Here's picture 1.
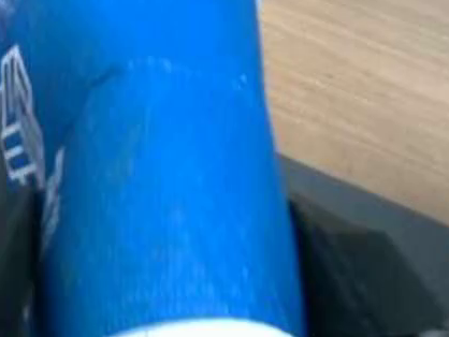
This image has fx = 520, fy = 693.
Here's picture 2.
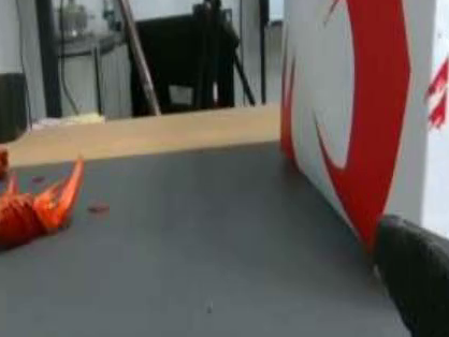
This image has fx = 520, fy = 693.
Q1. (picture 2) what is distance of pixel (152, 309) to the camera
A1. About 10.7 inches.

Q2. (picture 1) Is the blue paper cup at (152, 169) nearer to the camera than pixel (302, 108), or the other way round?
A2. The blue paper cup at (152, 169), by the look of it.

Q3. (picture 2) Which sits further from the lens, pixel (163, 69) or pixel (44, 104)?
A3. Pixel (163, 69) is the more distant one.

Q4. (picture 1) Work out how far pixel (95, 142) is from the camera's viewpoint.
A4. Somewhere near 3.9 inches.

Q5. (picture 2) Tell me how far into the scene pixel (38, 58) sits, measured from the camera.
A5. Depth: 55.5 inches.

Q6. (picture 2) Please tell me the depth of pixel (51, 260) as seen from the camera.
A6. It's roughly 13.3 inches from the lens.

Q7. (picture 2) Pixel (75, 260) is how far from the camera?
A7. The depth is 13.2 inches.

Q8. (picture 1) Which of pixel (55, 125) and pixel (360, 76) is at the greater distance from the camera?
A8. pixel (360, 76)

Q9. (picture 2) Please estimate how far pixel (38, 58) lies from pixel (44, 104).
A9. Looks like 4.0 inches.

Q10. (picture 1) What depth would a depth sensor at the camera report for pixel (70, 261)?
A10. That's 3.7 inches.

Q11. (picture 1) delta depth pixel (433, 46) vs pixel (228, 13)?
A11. I'd say 7.5 inches.

